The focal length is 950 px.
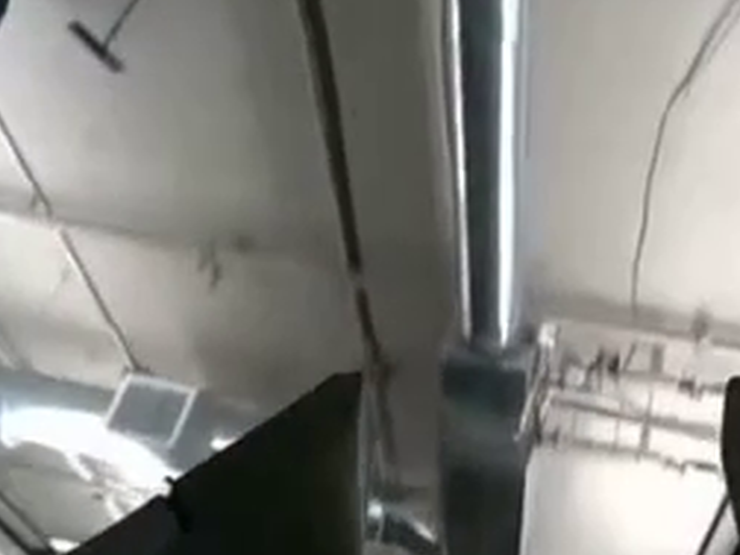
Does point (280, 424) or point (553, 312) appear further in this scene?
point (553, 312)

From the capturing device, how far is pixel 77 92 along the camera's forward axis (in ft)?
7.07

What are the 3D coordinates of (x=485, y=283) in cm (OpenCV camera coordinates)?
(25.2, 1.2, 201.7)

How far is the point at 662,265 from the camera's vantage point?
6.796ft

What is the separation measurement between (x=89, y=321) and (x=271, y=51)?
127.3 cm

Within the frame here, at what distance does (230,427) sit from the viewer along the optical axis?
8.568ft

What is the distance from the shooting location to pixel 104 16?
1963 mm

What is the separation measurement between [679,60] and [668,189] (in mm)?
329

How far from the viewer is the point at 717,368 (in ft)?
7.38

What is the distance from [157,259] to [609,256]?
1.18m

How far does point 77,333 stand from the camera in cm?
293.9

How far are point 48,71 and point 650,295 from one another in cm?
143.3

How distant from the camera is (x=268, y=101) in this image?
2018mm

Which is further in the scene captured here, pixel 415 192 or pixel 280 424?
pixel 415 192

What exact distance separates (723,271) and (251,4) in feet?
3.75

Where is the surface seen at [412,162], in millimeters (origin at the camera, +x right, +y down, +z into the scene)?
(97, -247, 2047)

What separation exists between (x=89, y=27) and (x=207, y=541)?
2079 mm

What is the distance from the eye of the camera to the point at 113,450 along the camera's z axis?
2.64 meters

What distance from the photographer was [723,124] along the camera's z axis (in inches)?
68.59

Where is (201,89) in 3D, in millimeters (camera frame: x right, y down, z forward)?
(-350, -397, 2040)
